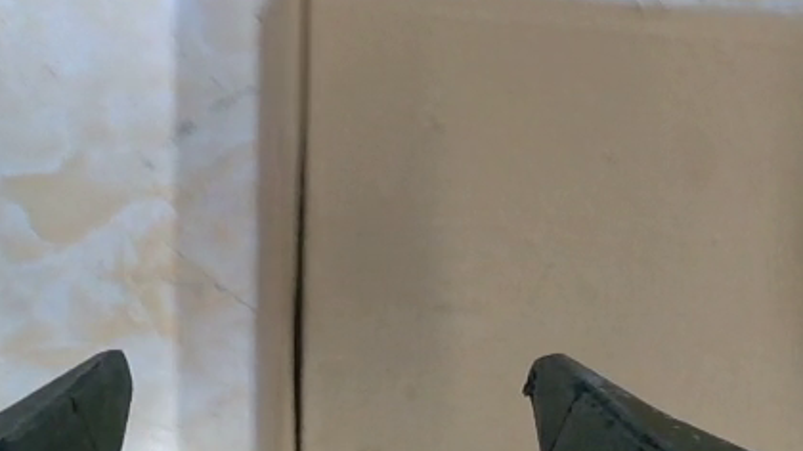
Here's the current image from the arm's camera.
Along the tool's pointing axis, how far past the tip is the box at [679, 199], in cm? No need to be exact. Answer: Something like 10cm.
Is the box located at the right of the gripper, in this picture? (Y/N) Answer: Y
